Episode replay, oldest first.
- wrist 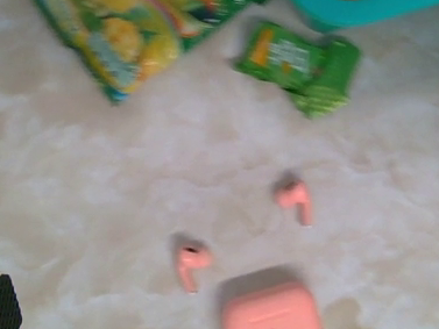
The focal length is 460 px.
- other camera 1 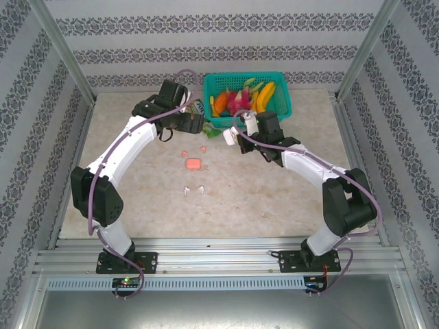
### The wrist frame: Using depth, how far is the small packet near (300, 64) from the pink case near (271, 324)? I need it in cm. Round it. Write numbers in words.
seventeen centimetres

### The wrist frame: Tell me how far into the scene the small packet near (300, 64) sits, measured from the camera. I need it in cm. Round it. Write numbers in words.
thirty centimetres

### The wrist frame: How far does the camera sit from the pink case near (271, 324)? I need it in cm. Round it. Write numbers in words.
twenty-eight centimetres

